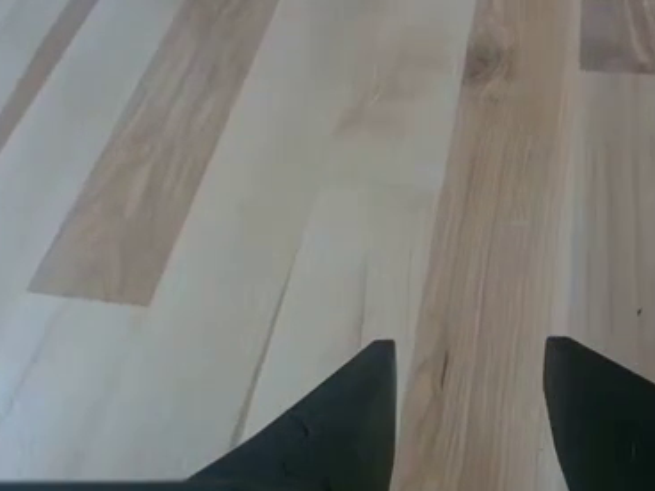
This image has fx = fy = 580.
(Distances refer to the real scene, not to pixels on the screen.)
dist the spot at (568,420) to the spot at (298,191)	13.9 centimetres
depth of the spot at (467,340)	16.6 centimetres
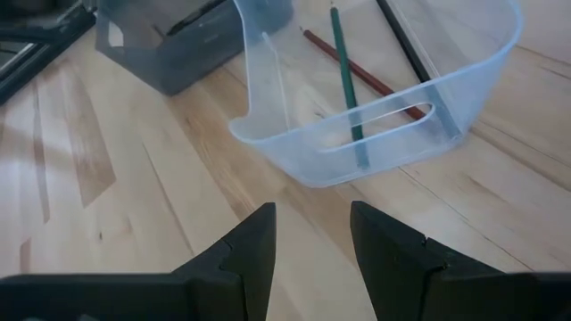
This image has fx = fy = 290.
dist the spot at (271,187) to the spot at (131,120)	22.0 centimetres
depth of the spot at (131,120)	34.2 centimetres
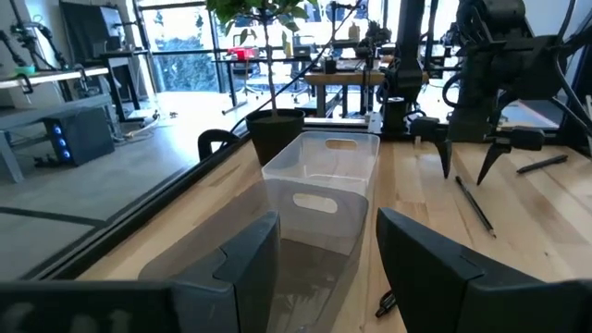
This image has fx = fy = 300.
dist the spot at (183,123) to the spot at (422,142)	372.6 centimetres
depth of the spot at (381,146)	70.0 centimetres
